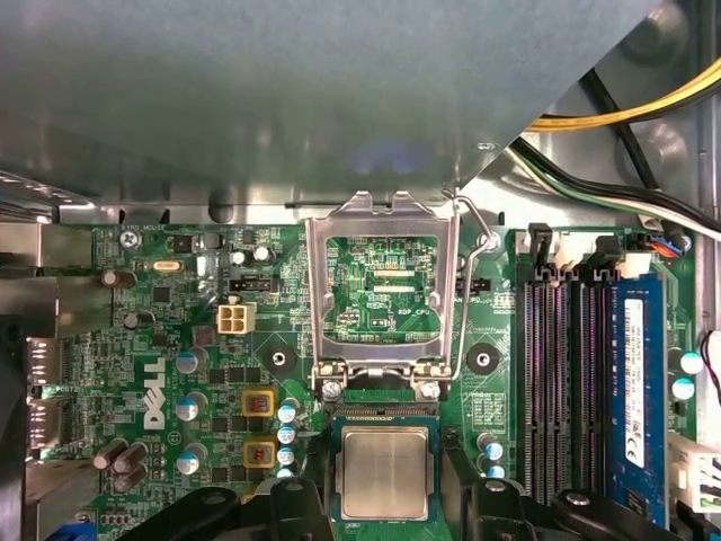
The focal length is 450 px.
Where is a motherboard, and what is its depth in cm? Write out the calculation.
Pixel: (194, 391)
Edges: (43, 383), (693, 381)
Size in pixels = √((693 − 43)² + (383 − 381)²) = 650 px
Actual size ≈ 23.2 cm
Distance from the camera = focal length × actual size / size in pixels = 450 × 23.2 / 650 = 16.1 cm
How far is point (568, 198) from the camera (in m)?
0.172
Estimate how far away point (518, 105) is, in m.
0.076
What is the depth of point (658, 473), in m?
0.133
